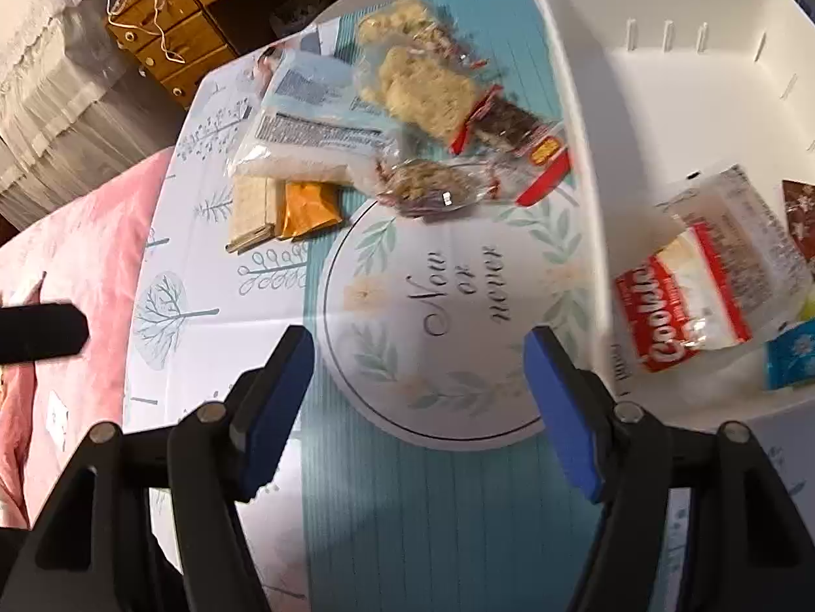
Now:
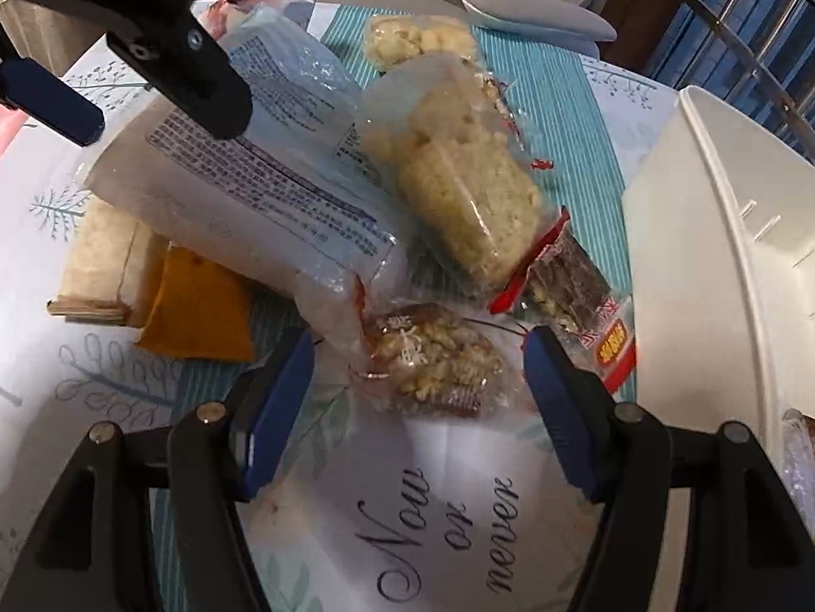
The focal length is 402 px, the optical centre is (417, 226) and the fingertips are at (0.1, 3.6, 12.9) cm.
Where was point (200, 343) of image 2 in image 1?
[313, 222]
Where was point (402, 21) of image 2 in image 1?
[374, 16]
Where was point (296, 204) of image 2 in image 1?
[338, 137]
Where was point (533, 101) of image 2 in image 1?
[481, 23]
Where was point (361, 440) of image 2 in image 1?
[404, 243]
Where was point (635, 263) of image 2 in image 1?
[559, 98]
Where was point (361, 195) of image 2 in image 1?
[370, 122]
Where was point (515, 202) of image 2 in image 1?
[451, 93]
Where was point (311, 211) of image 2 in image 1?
[346, 138]
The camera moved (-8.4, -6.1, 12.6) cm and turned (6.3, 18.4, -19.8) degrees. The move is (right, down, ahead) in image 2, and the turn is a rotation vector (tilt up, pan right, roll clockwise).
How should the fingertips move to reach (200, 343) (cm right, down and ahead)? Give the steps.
Same point in image 1: (313, 222)
Lens distortion: too large to triangulate
Depth ≈ 13.5 cm
Right of the camera ≈ -8.4 cm
Down from the camera ≈ 4.5 cm
From the fingertips = (right, down, depth) - fingertips = (-8.4, 4.5, 13.5) - (0.1, 3.6, 12.9) = (-8.5, 0.9, 0.6) cm
Between the fingers? no
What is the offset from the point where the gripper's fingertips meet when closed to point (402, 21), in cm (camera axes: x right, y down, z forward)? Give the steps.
Same point in image 1: (374, 16)
Lens distortion: too large to triangulate
Depth ≈ 25.9 cm
Right of the camera ≈ -1.1 cm
Down from the camera ≈ -14.6 cm
From the fingertips = (right, down, depth) - fingertips = (-1.1, -14.6, 25.9) - (0.1, 3.6, 12.9) = (-1.2, -18.2, 13.0) cm
Between the fingers? no
